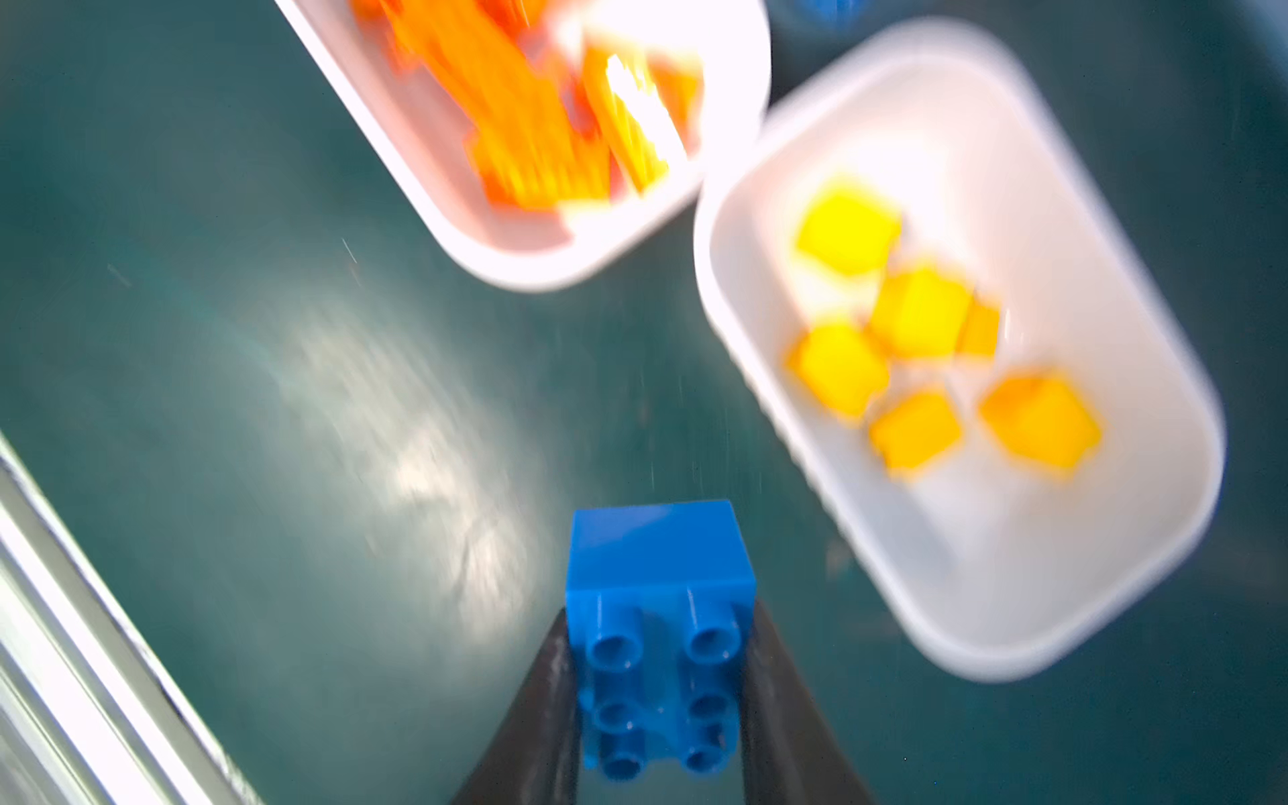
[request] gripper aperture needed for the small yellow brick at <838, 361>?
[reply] 4.3 centimetres, roughly.
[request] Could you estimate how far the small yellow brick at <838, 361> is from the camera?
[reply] Around 22.4 centimetres.
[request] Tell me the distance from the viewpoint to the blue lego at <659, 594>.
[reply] The blue lego at <659, 594> sits about 7.5 centimetres away.
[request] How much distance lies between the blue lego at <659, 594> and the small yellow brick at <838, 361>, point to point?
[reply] Straight line: 18.0 centimetres.
